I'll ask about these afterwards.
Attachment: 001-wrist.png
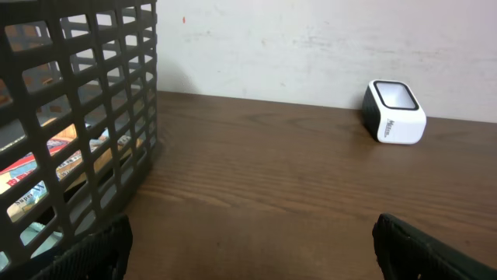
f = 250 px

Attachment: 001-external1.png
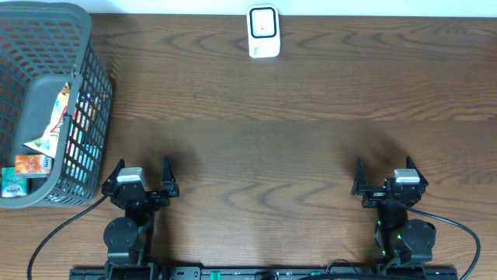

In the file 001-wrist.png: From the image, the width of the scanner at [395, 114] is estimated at 0.122 metres.
